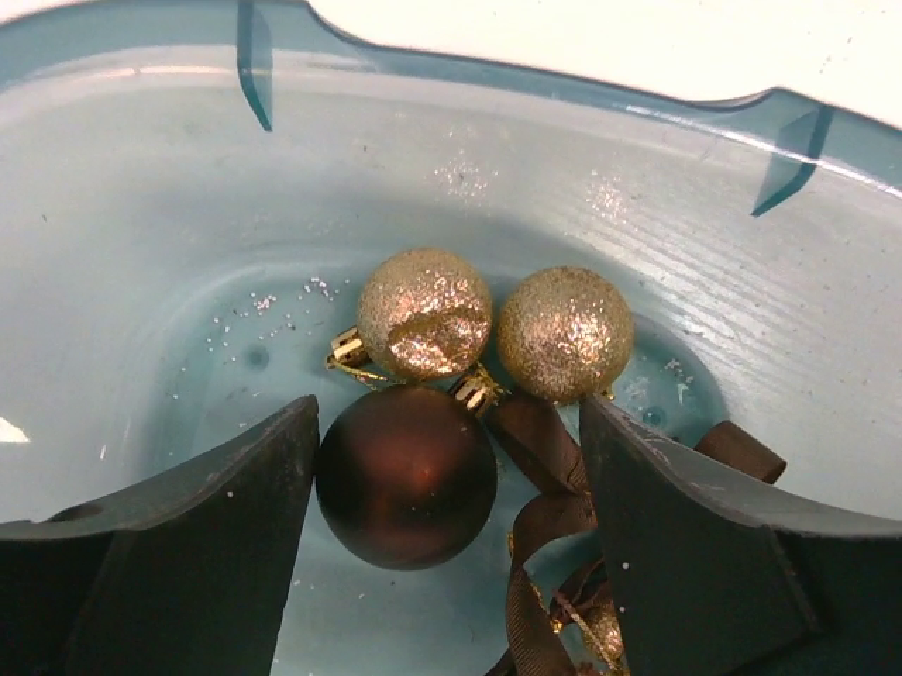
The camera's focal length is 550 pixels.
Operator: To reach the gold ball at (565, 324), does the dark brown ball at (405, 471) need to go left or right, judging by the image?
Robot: Right
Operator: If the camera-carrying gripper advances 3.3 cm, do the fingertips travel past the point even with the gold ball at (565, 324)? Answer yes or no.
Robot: Yes
